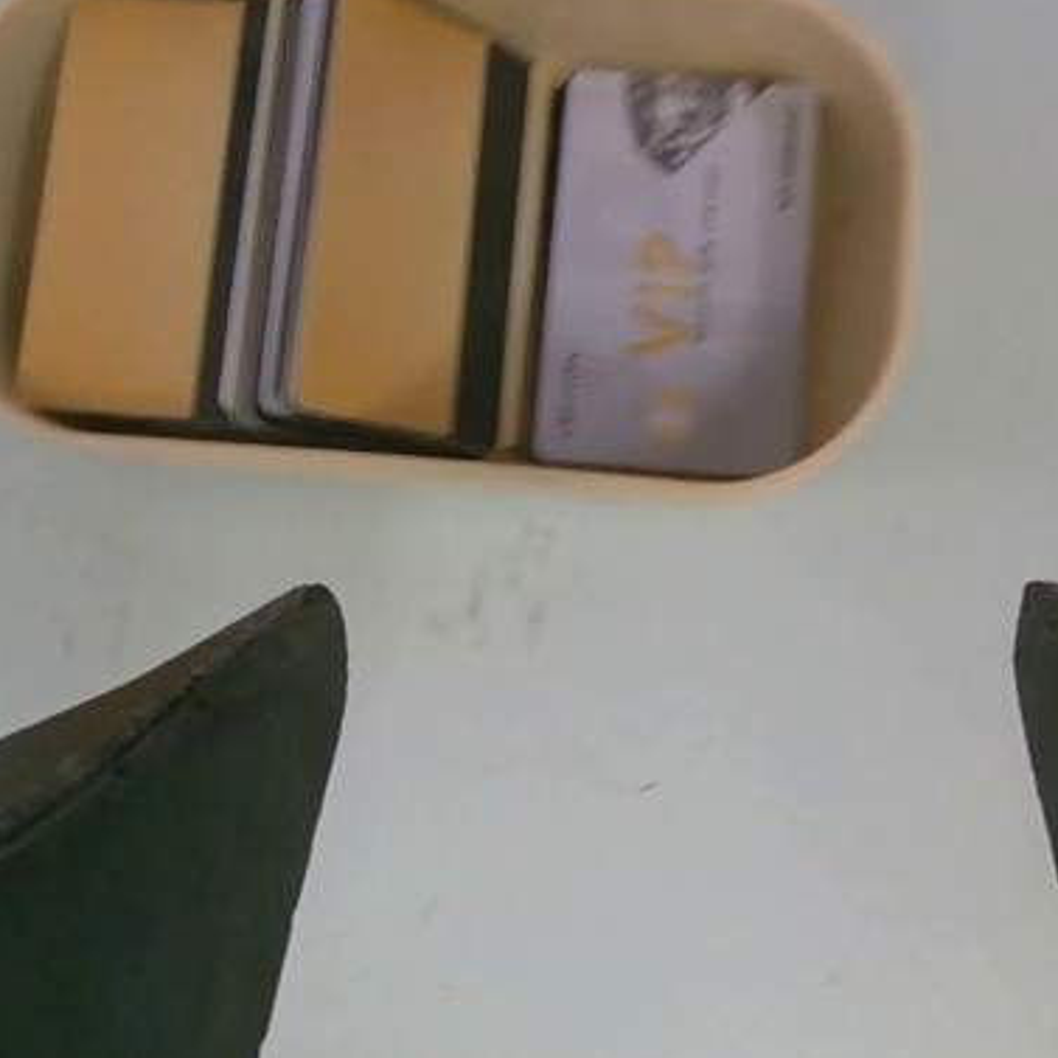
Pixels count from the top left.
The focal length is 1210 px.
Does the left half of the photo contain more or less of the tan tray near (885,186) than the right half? less
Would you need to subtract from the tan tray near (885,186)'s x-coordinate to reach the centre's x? yes
